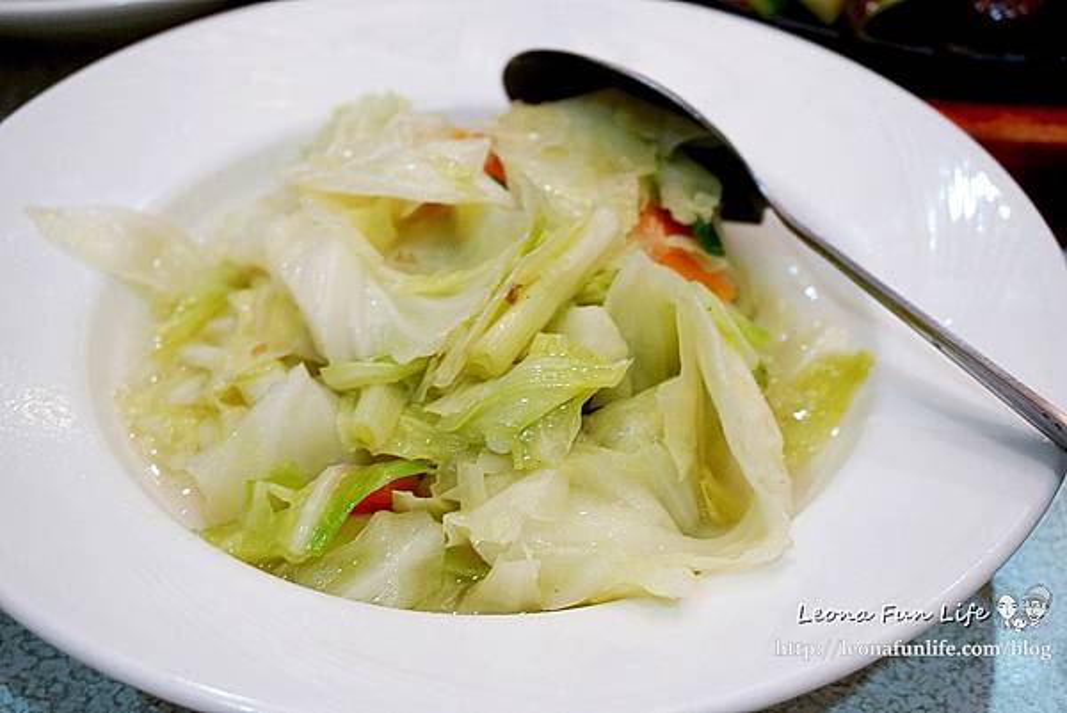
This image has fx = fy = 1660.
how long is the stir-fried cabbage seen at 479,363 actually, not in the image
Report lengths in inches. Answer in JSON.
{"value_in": 6.8}

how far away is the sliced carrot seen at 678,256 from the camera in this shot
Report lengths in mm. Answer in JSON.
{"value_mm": 388}

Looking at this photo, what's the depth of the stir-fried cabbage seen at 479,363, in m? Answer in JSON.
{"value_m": 0.339}

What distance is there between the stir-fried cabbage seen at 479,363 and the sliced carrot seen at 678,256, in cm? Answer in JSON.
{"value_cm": 7.1}

